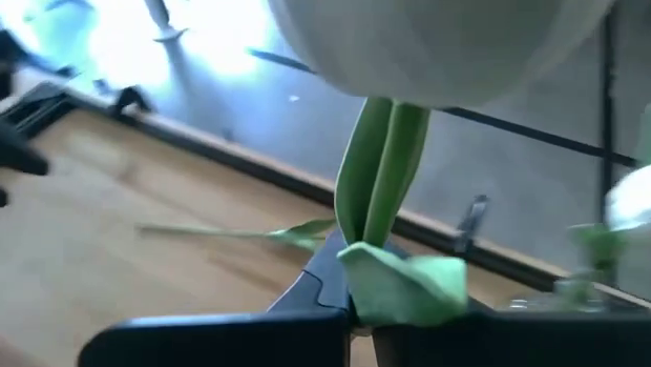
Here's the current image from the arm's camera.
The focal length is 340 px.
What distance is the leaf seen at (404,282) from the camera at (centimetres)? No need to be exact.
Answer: The depth is 7 centimetres.
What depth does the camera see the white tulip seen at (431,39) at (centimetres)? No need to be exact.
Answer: That's 6 centimetres.
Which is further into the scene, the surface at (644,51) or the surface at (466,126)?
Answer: The surface at (644,51) is the farther one.
